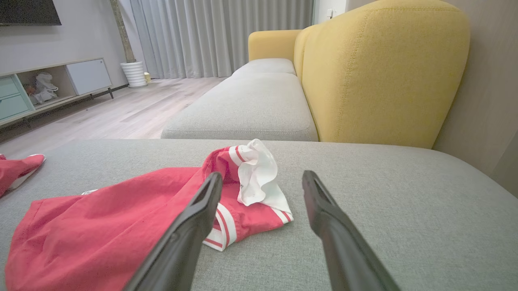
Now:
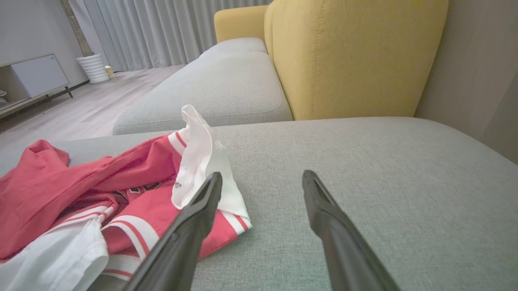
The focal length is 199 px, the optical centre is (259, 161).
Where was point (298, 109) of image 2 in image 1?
[325, 131]
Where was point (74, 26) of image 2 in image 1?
[123, 35]
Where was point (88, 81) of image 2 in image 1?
[127, 85]
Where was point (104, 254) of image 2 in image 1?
hidden
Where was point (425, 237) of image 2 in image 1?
[426, 242]
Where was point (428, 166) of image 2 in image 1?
[436, 191]
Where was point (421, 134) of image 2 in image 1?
[434, 165]
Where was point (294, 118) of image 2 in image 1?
[319, 138]
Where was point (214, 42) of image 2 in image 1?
[246, 59]
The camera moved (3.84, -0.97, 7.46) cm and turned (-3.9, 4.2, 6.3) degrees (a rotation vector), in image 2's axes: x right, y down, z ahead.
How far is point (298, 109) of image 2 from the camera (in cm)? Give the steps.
Match in image 1: (325, 131)
Lens distortion: small
Without the rotation = (325, 131) rotated by (3.9, -4.2, -6.3) degrees = (306, 112)
Disparity in x = 306 - 298 = 8 px, too small to triangulate
Depth ~ 58.7 cm
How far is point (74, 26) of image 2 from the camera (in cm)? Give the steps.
Match in image 1: (123, 35)
Lens distortion: too large to triangulate
Depth ~ 251.6 cm
